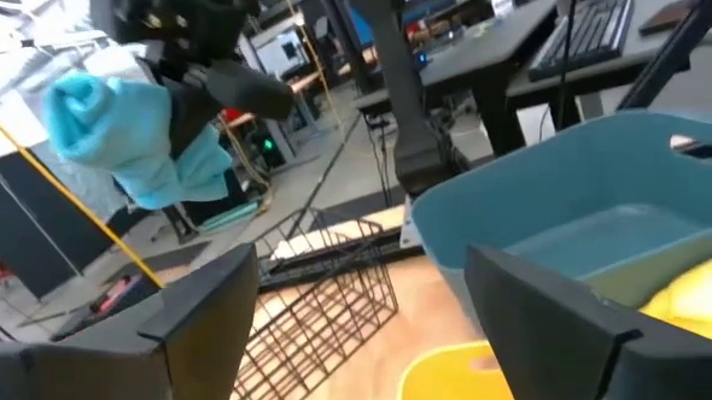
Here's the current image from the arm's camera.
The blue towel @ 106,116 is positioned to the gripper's left.
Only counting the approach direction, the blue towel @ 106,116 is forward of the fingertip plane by 188mm.
